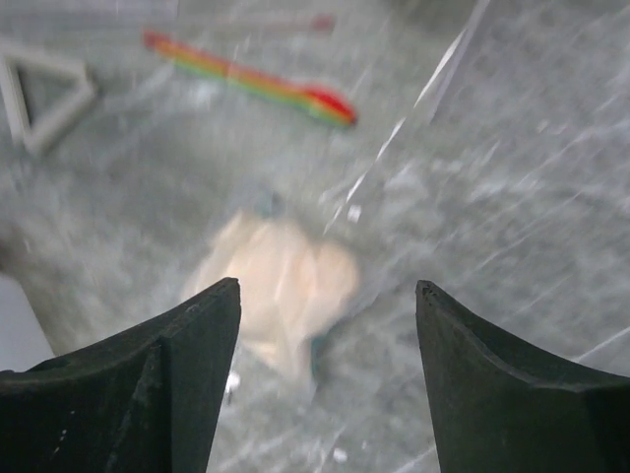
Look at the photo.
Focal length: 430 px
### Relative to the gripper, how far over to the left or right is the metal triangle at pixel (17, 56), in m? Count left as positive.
0.202

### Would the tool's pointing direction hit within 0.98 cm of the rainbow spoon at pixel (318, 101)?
no

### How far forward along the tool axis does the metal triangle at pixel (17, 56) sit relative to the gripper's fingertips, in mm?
177

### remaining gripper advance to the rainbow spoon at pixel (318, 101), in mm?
145

